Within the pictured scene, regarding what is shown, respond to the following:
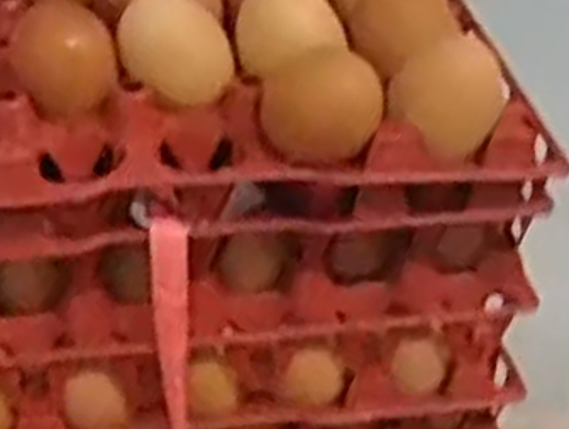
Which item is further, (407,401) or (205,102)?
(407,401)

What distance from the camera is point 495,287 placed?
0.56 m

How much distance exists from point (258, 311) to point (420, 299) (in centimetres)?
7.1

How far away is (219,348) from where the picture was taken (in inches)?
20.82

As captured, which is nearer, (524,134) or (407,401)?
(524,134)

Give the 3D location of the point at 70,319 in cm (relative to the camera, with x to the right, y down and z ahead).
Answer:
(-8.9, 4.4, 53.4)

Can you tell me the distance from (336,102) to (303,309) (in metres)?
0.11

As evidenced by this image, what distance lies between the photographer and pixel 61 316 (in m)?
0.53

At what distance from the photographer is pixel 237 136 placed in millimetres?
506

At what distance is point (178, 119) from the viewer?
508 mm

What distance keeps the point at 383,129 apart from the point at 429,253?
7.9cm

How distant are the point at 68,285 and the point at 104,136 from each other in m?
0.07

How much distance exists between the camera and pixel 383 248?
21.03 inches

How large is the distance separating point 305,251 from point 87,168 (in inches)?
3.91

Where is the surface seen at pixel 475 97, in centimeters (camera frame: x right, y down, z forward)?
(7.4, -4.5, 49.0)

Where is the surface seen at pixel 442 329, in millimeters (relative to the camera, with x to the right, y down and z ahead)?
(70, 51, 559)

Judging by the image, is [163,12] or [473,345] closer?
[163,12]

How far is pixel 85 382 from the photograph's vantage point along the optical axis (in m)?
0.53

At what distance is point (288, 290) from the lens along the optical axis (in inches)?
21.35

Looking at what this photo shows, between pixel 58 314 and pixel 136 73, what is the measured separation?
0.11 m

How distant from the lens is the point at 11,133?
0.49 m
